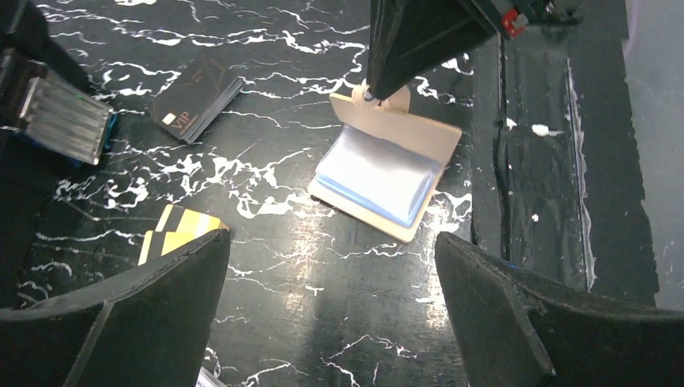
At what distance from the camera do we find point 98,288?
0.278 feet

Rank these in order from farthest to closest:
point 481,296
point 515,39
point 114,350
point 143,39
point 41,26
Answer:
point 143,39, point 515,39, point 41,26, point 481,296, point 114,350

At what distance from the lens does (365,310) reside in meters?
0.295

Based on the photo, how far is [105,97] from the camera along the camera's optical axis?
37.7 centimetres

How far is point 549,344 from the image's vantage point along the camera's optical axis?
0.070 meters

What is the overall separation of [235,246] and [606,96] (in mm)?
390

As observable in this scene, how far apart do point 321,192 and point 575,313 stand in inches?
10.74

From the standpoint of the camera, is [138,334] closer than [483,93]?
Yes

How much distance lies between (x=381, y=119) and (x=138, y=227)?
247 millimetres

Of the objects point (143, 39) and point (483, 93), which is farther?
point (143, 39)

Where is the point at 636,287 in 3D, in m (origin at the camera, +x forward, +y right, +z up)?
(0.287, 0.250, -0.076)

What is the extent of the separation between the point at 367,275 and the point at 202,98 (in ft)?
0.775

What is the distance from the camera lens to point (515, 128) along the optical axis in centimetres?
34.3

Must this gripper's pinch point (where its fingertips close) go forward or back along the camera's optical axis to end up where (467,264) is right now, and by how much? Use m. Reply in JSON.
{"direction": "back", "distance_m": 0.037}

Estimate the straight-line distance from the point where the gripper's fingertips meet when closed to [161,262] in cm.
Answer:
6.8

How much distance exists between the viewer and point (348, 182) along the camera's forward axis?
0.324 meters

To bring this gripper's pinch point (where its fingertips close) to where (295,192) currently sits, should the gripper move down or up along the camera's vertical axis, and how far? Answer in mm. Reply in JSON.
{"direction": "up", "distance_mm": 22}

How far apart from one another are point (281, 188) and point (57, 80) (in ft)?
0.730

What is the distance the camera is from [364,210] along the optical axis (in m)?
0.320

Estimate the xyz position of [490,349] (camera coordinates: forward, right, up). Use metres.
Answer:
(0.097, 0.043, -0.043)

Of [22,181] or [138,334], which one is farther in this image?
[22,181]

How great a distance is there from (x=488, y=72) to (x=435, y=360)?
0.941 feet

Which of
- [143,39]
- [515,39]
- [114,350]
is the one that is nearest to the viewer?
[114,350]

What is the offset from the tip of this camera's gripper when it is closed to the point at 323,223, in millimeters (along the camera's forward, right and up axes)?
(171, -9, -7)

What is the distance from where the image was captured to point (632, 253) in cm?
29.5

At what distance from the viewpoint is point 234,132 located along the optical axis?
0.355m

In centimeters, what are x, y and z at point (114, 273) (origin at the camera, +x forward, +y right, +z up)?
(31.6, -20.2, -7.0)
